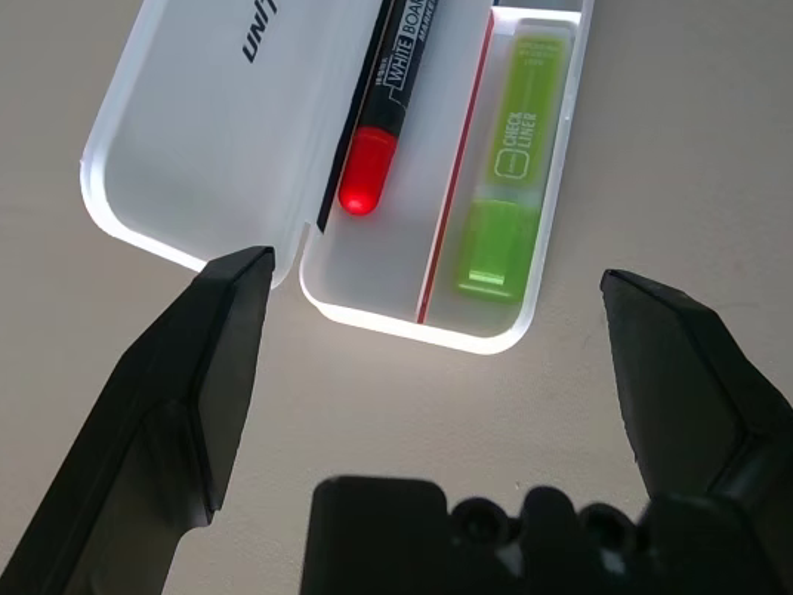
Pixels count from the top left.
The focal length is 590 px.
[INFO] estimated width of the highlighter at (x=499, y=239): 2.3 cm
[INFO] the lid at (x=219, y=125) observed depth: 19.1 cm
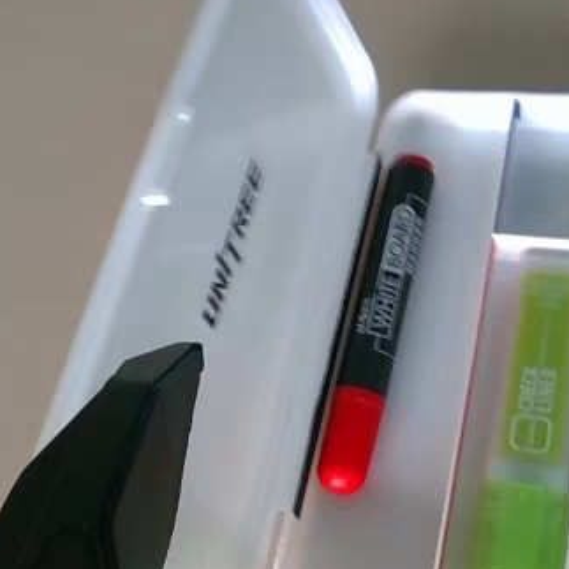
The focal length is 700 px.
[INFO] estimated width of the marker at (x=391, y=254): 1.5 cm
[INFO] the marker at (x=391, y=254) observed depth: 24.3 cm
